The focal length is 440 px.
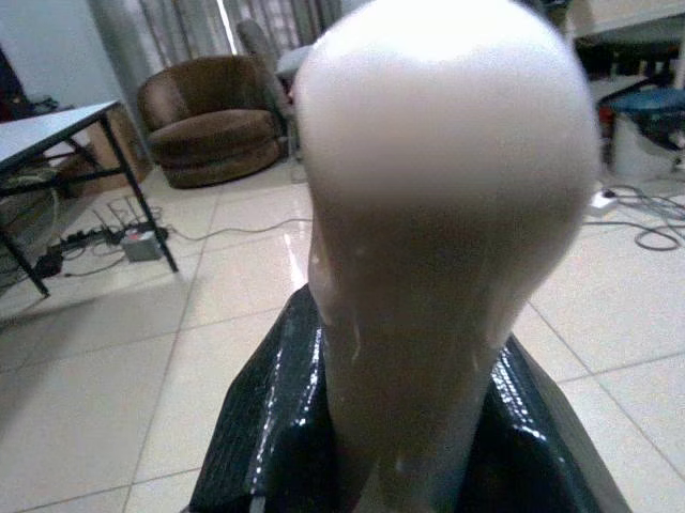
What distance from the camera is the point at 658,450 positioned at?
0.800m

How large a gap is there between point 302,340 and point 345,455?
17 mm

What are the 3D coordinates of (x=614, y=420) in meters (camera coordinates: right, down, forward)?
(0.527, 0.320, 0.855)

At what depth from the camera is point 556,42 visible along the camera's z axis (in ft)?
0.199

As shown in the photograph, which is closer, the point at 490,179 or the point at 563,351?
the point at 490,179

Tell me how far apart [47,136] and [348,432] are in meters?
1.255

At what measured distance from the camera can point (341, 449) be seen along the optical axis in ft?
0.199

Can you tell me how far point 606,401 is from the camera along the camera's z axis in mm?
889

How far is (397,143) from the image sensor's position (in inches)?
2.14

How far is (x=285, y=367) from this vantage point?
0.060 m

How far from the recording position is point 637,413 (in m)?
0.858

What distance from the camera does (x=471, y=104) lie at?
54 mm

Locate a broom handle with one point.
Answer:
(439, 214)

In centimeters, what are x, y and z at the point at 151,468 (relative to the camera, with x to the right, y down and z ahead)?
(-42.5, 46.0, 94.9)

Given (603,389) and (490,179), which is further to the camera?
(603,389)

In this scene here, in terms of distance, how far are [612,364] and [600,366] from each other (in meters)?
0.024

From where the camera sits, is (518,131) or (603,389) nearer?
(518,131)
